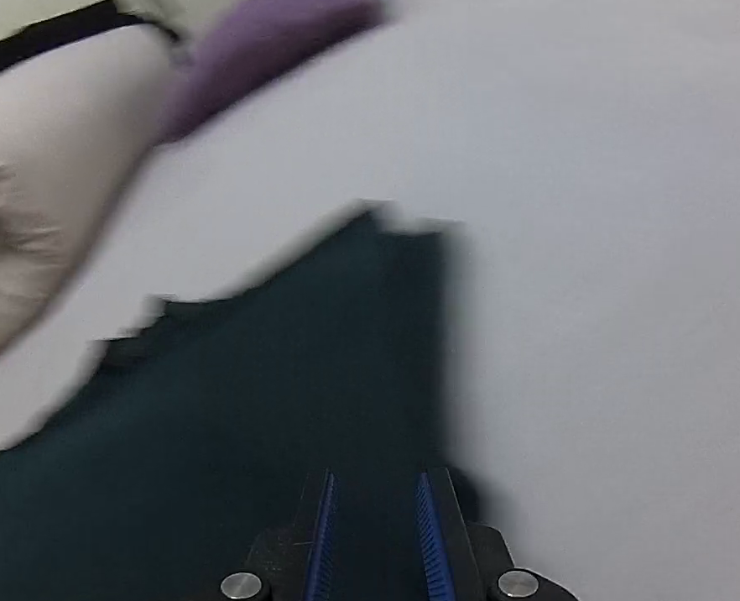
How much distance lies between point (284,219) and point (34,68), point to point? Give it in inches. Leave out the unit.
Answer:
26.6
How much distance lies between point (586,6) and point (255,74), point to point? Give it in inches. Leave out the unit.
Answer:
18.8
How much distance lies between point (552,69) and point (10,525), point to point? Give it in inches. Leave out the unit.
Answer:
21.1
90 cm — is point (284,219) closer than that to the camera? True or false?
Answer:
true
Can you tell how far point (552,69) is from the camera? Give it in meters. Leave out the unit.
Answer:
0.326
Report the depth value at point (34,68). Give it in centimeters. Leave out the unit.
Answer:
68.4
